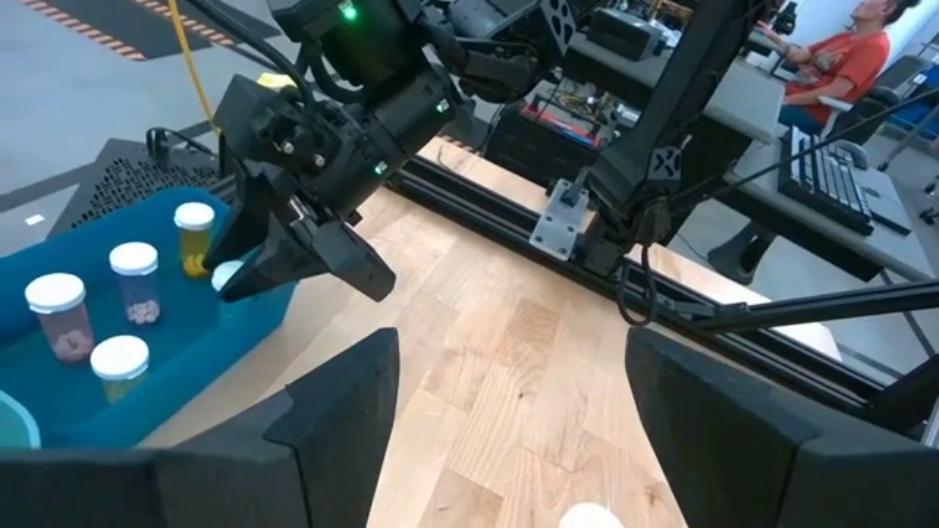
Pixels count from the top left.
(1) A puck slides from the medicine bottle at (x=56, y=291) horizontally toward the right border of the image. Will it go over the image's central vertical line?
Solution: yes
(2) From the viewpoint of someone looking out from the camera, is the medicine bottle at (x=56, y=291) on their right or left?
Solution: left
